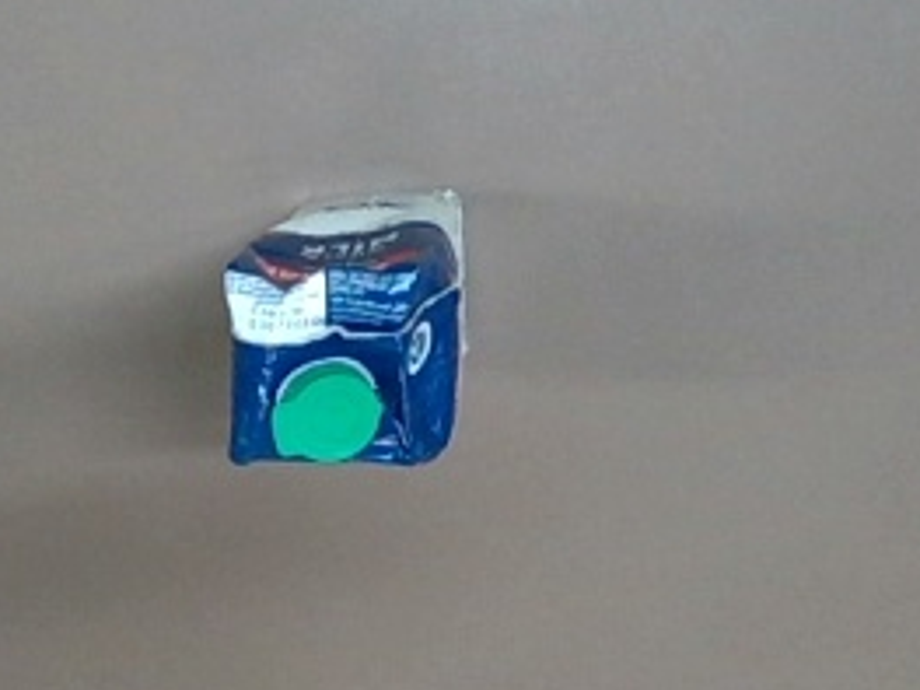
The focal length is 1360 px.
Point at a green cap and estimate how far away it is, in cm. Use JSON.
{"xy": [327, 411], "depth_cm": 42.5}
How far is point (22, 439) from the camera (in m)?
0.638
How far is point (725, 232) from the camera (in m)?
0.620
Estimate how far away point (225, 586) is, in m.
0.647
